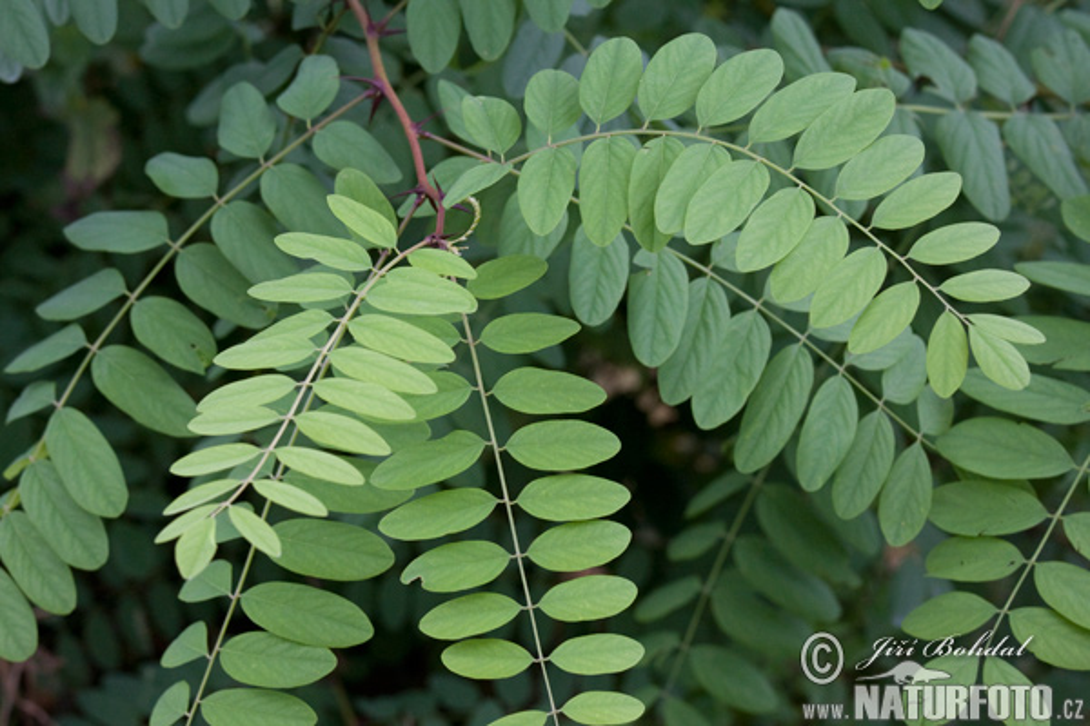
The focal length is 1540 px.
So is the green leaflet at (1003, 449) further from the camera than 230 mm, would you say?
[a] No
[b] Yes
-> b
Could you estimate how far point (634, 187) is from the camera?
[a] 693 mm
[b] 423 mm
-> b
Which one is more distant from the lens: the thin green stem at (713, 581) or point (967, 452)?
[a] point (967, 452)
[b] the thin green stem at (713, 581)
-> b
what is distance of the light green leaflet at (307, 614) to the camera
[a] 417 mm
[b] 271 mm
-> a
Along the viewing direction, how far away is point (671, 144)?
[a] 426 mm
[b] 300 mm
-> a
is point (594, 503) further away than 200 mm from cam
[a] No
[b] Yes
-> b
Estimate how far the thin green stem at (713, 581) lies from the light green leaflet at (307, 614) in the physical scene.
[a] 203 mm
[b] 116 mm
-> a
